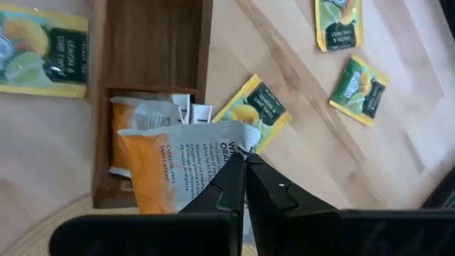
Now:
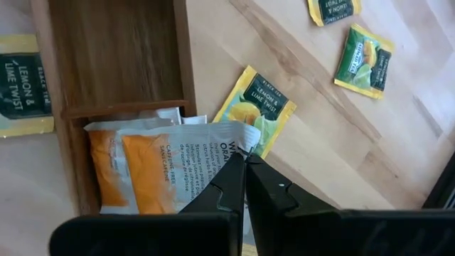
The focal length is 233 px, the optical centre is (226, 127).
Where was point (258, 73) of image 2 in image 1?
[263, 82]
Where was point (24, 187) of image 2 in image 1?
[50, 140]
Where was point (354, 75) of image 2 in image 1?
[348, 99]
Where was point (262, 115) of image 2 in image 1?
[260, 119]
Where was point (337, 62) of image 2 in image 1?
[334, 86]
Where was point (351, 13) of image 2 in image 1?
[353, 45]
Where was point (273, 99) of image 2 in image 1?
[272, 107]
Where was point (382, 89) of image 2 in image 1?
[372, 117]
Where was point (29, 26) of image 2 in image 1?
[83, 10]
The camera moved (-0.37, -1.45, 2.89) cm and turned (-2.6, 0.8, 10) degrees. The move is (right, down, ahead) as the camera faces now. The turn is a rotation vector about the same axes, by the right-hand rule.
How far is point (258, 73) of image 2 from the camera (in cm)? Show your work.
Same point in image 1: (263, 82)
Lens distortion: small
Without the rotation = (263, 82) rotated by (2.6, -0.8, -10) degrees = (251, 66)
Parallax in x = 251 − 258 = -7 px, too small to triangulate
Depth ≈ 21.2 cm
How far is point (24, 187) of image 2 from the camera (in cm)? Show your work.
Same point in image 1: (50, 140)
Lens distortion: small
Without the rotation = (50, 140) rotated by (2.6, -0.8, -10) degrees = (50, 160)
Parallax in y = 160 − 187 = -27 px
Pixels from centre = 160 − 127 = 33 px
Depth = (focal length × move down − pixels from centre × move ahead) ÷ parallax = (233 × (-1.45) − 33 × 2.89) ÷ (-27) = (-337.85 − 95.37) ÷ (-27) = -433.22 ÷ (-27) = 16.0 cm
